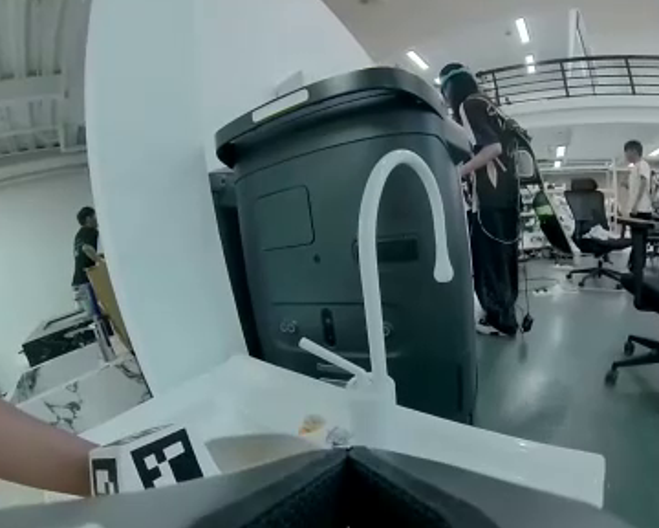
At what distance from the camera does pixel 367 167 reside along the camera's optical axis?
19.31 inches

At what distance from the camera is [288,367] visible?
0.647 meters

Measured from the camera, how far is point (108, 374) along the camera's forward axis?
0.639m

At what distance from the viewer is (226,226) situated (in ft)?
2.938

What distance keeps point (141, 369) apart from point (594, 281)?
3468mm

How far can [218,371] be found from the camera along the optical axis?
55.3cm

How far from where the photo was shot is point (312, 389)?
0.438 metres

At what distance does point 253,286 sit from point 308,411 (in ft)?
1.182

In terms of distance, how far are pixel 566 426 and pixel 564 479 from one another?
1.031 metres

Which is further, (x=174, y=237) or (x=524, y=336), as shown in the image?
(x=524, y=336)

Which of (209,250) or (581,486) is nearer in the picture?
(581,486)

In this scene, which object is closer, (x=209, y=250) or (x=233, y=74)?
(x=209, y=250)

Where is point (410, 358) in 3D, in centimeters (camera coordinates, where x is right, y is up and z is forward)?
(16.2, -18.5, 51.0)

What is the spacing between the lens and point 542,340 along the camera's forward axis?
1.400 meters

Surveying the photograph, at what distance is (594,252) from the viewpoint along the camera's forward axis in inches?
81.88

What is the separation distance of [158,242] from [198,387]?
306 millimetres

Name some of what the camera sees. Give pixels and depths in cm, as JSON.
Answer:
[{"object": "handle", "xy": [334, 360], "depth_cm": 27.7}]

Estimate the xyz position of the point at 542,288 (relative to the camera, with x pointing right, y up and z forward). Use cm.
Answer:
(200.1, -16.7, 217.4)
